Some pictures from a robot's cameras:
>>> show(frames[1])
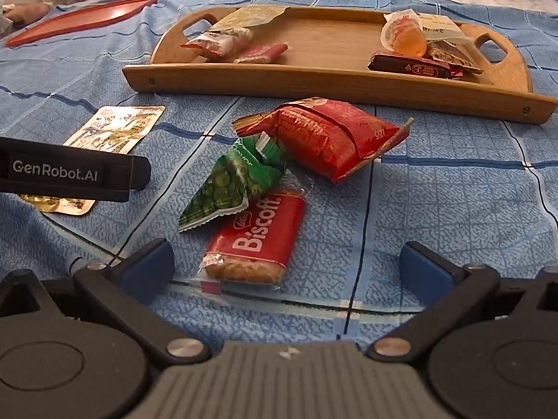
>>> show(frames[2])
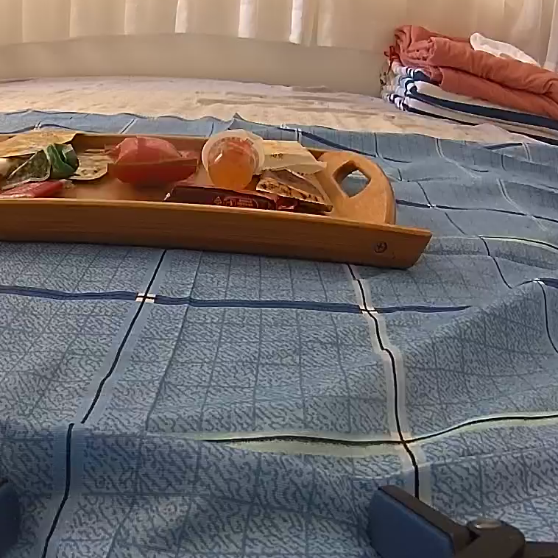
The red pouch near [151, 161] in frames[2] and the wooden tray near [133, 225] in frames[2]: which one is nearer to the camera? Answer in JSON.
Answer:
{"value": "wooden tray"}
